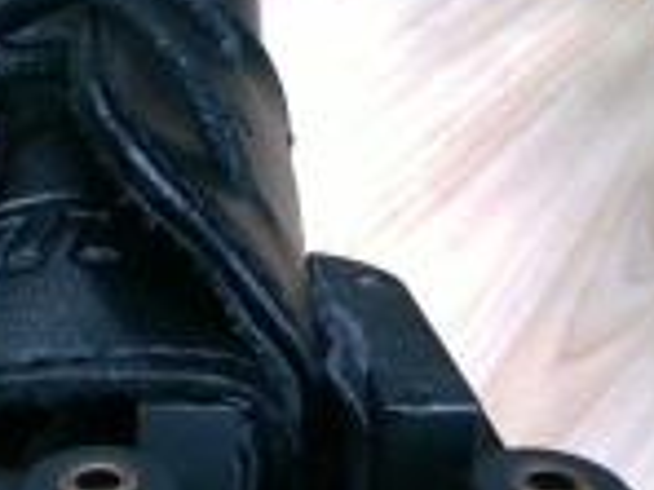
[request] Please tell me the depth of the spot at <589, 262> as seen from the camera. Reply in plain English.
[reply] The spot at <589, 262> has a depth from the camera of 9.9 in.
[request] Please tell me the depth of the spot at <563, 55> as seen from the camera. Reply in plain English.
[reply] The spot at <563, 55> has a depth from the camera of 10.9 in.
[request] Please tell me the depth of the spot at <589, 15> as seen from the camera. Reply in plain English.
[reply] The spot at <589, 15> has a depth from the camera of 11.3 in.
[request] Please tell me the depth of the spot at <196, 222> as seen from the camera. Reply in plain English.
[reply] The spot at <196, 222> has a depth from the camera of 3.3 in.
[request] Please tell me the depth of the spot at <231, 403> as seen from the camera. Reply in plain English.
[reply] The spot at <231, 403> has a depth from the camera of 3.2 in.
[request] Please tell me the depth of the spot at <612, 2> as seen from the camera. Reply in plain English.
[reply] The spot at <612, 2> has a depth from the camera of 11.6 in.
